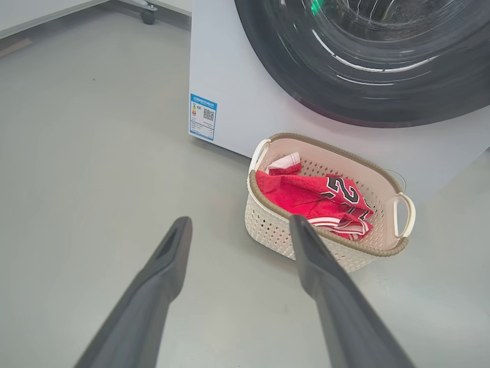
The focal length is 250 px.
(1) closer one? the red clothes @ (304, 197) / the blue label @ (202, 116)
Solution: the red clothes
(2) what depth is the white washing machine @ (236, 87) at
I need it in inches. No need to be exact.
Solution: 20 in
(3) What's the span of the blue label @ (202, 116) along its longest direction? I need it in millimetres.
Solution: 101 mm
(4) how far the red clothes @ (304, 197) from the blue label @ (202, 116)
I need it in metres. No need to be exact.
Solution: 0.30 m
